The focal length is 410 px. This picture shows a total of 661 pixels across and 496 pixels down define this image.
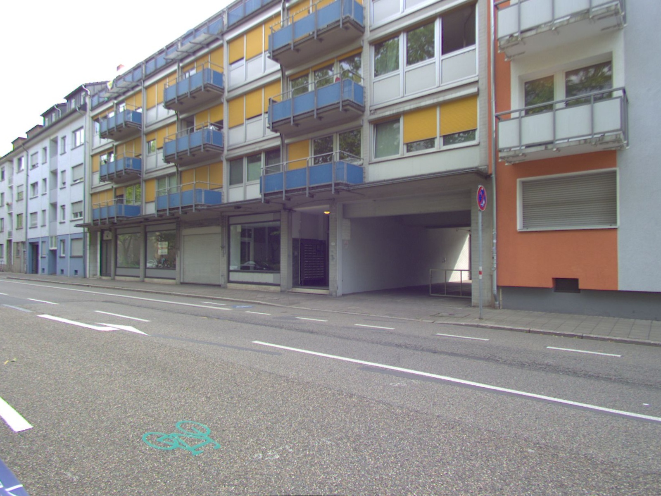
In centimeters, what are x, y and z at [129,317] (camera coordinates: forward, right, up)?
(1036, -519, -175)

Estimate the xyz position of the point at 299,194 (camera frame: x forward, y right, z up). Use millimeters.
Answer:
(14348, -1099, 1835)

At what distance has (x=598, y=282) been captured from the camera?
10.1 metres

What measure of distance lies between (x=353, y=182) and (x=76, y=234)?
2639 centimetres

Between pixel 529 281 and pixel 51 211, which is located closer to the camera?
pixel 529 281

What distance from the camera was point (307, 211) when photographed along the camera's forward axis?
669 inches

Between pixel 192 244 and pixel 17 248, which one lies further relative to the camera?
pixel 17 248

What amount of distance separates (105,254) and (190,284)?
10.4 m

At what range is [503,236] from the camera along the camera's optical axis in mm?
11426

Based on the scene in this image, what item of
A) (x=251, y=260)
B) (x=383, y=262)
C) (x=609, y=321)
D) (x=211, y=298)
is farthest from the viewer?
(x=251, y=260)

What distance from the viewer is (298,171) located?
14.4m

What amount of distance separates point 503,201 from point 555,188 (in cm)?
125

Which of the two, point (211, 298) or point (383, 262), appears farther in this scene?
point (383, 262)

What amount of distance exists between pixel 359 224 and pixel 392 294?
2932 millimetres

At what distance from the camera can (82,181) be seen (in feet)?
98.1

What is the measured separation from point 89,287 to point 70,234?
1091 cm

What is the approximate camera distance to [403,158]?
13508 mm

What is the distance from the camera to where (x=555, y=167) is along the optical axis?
35.1ft

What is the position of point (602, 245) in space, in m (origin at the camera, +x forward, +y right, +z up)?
(10.07, 6.38, 0.05)

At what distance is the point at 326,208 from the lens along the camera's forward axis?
1598 centimetres

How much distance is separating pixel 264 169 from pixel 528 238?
9.35 metres

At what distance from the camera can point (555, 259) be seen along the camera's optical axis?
10654mm

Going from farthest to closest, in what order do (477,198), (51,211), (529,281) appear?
(51,211), (477,198), (529,281)
